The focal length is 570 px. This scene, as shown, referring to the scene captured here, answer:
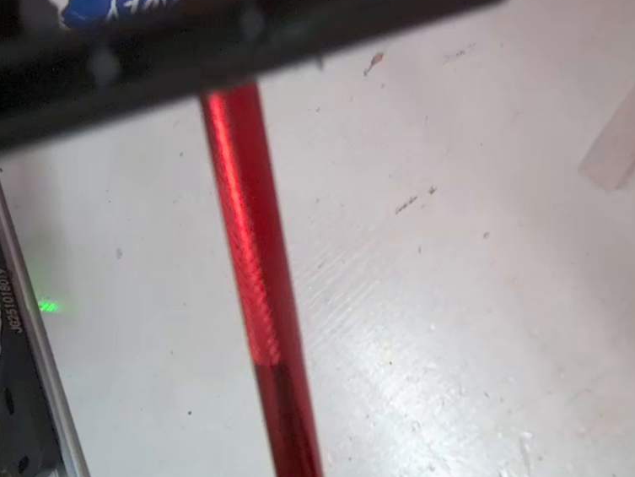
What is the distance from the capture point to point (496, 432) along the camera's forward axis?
18.2 centimetres

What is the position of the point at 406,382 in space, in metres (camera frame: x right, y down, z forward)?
(0.033, 0.048, 0.203)

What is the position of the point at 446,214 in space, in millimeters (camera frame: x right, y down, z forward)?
(47, -8, 201)

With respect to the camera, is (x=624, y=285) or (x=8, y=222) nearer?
(x=624, y=285)

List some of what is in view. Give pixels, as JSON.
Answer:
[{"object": "red carving knife", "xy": [255, 257]}]

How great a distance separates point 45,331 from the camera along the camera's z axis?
1.108ft

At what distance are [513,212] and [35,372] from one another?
27.8 cm

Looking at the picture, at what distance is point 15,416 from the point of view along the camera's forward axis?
325 millimetres

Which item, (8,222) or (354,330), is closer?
(354,330)

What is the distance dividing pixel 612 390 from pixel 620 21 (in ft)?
0.353

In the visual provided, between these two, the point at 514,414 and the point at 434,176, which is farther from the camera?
the point at 434,176

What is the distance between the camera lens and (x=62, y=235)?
1.114 feet

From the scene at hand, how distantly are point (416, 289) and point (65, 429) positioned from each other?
21.8cm

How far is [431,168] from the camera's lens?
0.676ft

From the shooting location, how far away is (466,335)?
0.191m

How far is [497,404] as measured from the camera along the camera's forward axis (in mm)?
182

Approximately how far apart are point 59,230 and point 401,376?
231mm

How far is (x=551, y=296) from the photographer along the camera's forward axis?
176 mm
